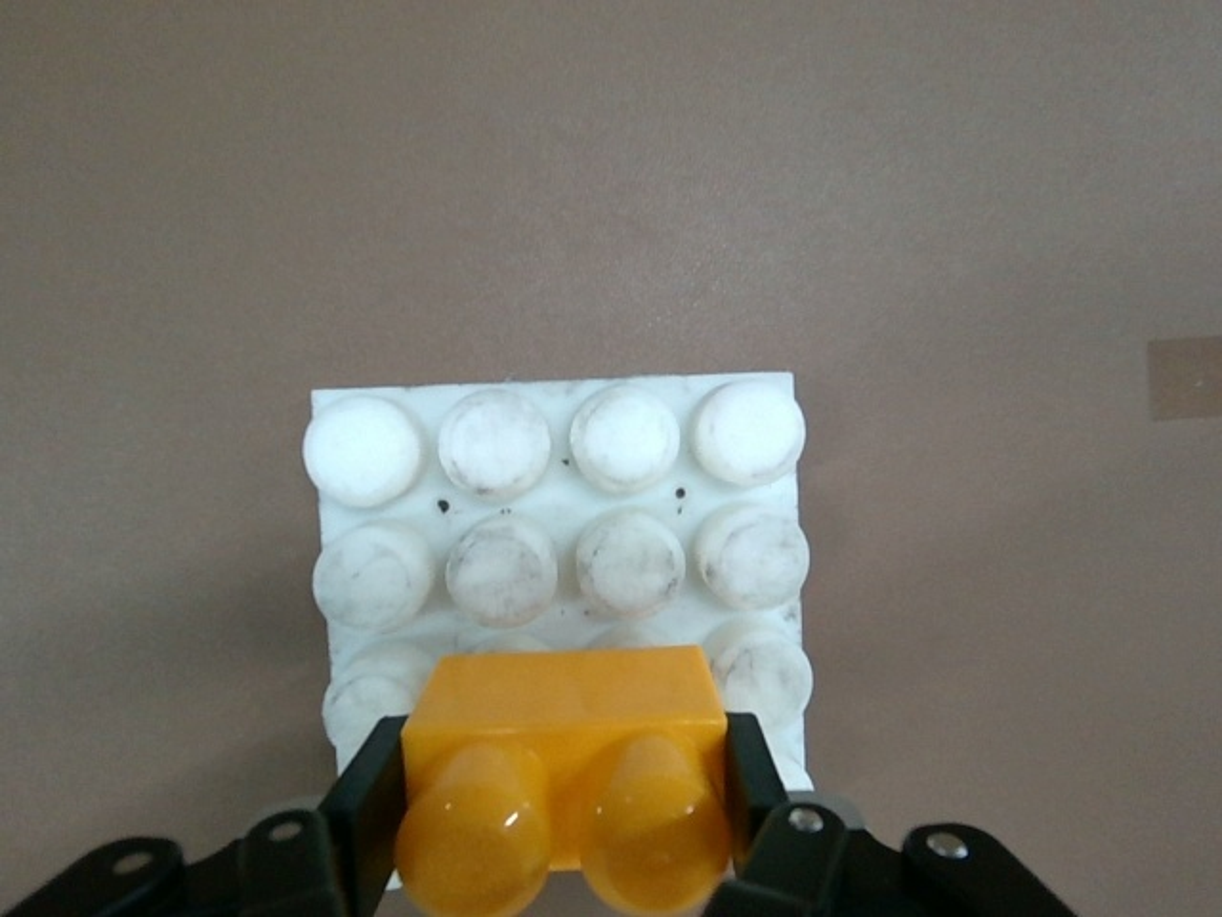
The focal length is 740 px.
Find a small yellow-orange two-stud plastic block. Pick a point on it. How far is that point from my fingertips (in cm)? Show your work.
Where the fingertips would meet: at (570, 746), depth ≈ 16.4 cm
Small yellow-orange two-stud plastic block: at (579, 759), depth ≈ 13.7 cm
Ahead = object depth - fingertip depth = 13.7 - 16.4 = -2.7 cm
Right of the fingertips ≈ 0.3 cm
Down from the fingertips ≈ -0.8 cm
Straight-line distance = √(ahead² + right² + down²) = √((-2.7)² + 0.3² + (-0.8)²) = 2.8 cm
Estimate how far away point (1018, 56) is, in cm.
20.9
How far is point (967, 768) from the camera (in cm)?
21.7
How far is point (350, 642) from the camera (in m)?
0.191
